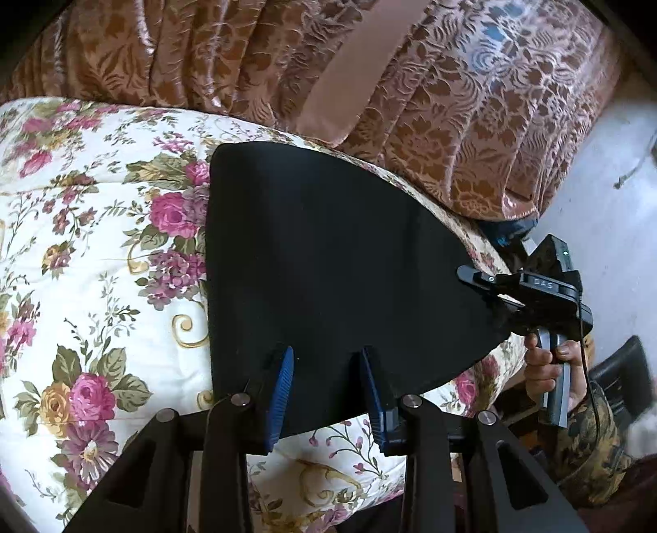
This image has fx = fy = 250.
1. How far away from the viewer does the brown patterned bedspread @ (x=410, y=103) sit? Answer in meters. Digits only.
0.492
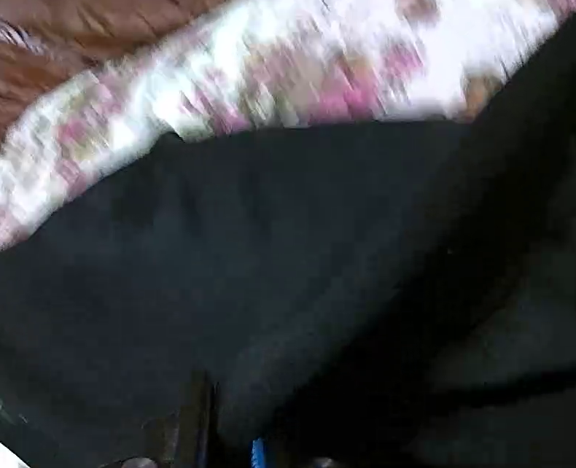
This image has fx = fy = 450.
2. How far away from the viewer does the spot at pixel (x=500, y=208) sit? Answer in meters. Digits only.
0.137
